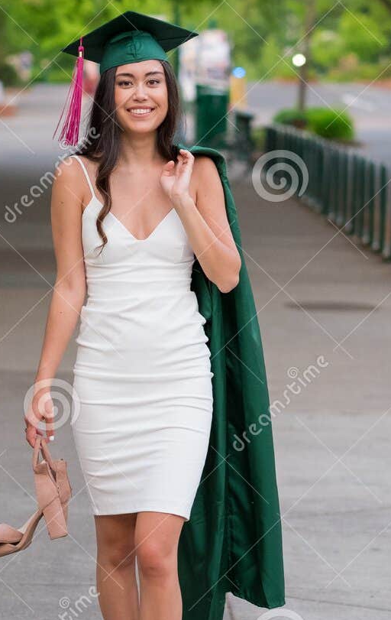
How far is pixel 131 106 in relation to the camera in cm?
467

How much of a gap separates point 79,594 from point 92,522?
3.64ft

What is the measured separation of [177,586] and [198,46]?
172 feet

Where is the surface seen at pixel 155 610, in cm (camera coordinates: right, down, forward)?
(-11, 81, 466)

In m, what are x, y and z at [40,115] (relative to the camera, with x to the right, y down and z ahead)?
(-4.77, -6.01, 53.08)

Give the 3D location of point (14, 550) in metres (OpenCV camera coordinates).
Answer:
(-0.49, 0.64, 4.62)

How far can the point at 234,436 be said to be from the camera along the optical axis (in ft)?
16.1

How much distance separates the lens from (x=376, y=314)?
45.3 feet

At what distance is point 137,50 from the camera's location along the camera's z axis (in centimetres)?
468

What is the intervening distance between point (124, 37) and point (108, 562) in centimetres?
146

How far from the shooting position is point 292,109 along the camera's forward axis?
42356 millimetres

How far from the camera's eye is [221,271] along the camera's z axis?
4.64m

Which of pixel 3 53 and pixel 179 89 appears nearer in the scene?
pixel 179 89

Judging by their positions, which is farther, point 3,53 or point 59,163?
point 3,53

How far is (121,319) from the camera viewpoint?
4626mm

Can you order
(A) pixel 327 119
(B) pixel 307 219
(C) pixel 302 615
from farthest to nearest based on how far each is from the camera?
(A) pixel 327 119, (B) pixel 307 219, (C) pixel 302 615

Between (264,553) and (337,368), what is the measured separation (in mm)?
6472

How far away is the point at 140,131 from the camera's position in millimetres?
4689

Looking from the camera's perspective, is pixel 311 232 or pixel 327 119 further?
pixel 327 119

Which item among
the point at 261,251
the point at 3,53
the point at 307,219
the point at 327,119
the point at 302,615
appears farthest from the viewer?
the point at 3,53

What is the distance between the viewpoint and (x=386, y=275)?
53.9 ft

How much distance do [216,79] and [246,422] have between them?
4898 cm

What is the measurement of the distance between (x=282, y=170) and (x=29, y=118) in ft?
75.5
